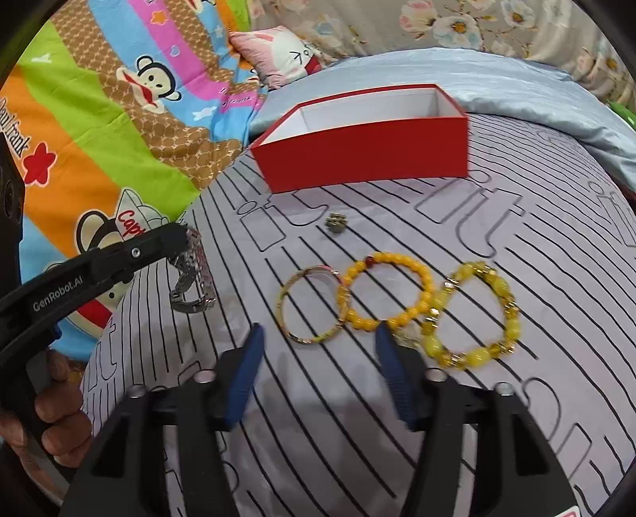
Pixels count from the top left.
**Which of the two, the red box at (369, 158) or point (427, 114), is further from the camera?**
Point (427, 114)

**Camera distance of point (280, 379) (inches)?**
5.7 in

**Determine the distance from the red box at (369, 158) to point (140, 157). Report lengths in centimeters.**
40.2 cm

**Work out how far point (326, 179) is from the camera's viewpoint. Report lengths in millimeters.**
255 mm

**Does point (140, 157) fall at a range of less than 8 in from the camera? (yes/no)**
No

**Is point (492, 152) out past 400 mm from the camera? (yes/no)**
No

